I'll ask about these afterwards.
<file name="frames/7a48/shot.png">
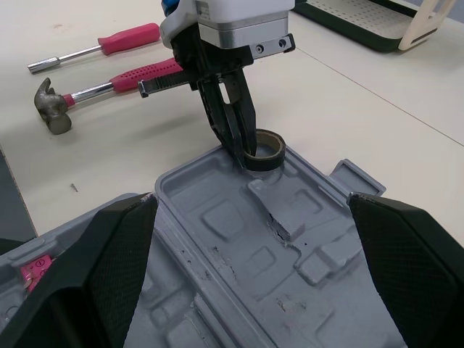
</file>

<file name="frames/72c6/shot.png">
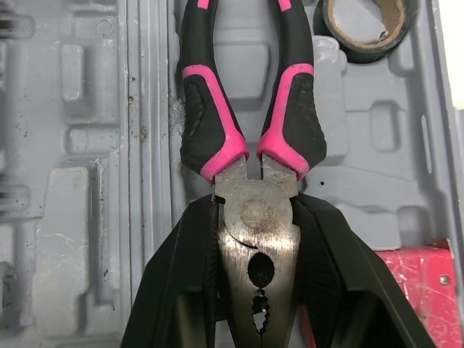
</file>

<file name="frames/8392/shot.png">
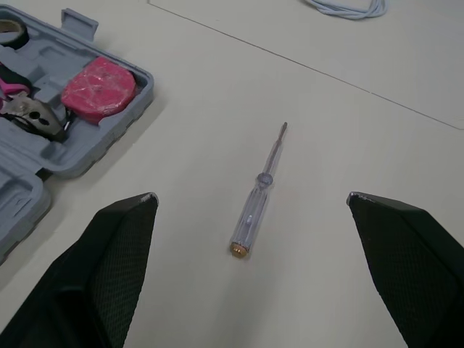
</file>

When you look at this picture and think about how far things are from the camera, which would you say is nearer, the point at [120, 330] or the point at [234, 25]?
point at [120, 330]
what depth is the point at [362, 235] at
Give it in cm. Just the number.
9.4
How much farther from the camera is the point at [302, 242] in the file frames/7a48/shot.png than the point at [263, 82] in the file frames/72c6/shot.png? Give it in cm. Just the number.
8.1
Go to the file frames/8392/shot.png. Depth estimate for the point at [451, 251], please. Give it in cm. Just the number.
6.2
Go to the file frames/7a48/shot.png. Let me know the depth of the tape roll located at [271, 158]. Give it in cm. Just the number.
22.1
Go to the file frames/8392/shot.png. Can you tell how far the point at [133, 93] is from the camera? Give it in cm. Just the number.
24.0
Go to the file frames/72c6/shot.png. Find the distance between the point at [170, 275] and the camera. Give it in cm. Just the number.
6.0
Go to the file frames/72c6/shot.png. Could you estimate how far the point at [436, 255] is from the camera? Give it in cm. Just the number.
10.9
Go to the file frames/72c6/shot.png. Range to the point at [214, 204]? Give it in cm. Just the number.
8.4
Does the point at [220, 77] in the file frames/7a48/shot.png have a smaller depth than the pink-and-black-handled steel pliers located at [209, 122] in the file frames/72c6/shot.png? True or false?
false
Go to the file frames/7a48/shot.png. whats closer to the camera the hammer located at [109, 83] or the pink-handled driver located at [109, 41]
hammer
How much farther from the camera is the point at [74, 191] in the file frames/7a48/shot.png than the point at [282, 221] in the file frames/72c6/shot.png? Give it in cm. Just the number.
14.9
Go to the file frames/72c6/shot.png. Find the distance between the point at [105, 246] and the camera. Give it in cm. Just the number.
10.9
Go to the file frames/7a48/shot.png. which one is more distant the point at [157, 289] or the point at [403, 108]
point at [403, 108]
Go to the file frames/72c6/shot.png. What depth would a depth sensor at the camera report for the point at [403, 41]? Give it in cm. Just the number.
12.5
